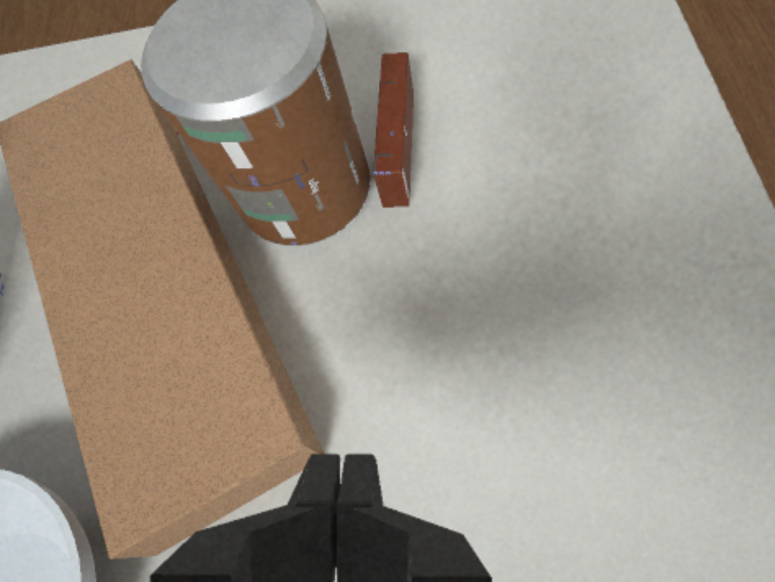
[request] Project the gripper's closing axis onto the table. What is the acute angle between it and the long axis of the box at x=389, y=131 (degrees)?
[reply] Approx. 88°.
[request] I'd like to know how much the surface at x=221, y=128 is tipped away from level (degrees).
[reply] Approx. 89°.
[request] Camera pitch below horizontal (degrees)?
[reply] Approx. 66°.
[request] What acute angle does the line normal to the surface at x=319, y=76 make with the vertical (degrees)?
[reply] Approx. 89°.
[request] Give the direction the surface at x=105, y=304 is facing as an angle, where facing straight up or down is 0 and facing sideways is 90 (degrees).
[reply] Approx. 0°.
